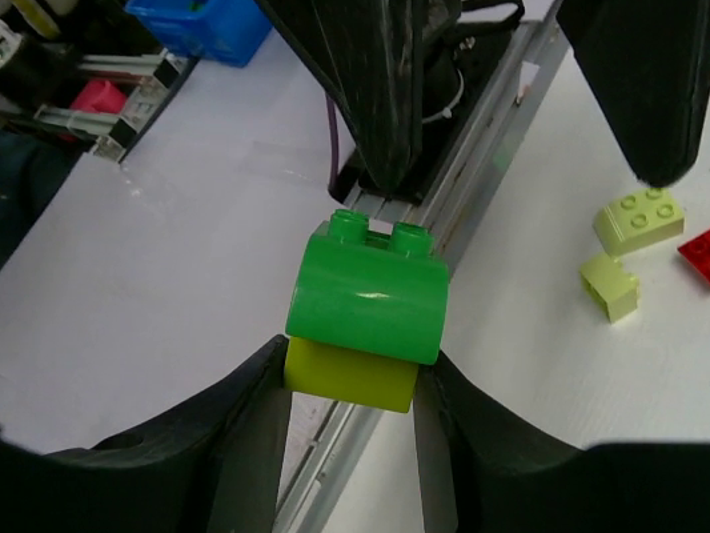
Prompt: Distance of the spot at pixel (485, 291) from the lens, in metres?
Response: Its depth is about 0.379 metres.

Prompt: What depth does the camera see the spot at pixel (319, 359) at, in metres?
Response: The depth is 0.124 metres.

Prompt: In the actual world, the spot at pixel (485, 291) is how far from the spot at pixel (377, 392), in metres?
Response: They're about 0.270 metres apart.

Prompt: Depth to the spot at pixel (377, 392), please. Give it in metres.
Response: Looks like 0.125 metres.

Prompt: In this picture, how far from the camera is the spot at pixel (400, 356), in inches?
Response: It's roughly 4.3 inches from the lens.

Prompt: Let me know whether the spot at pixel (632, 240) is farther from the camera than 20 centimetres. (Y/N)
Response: Y

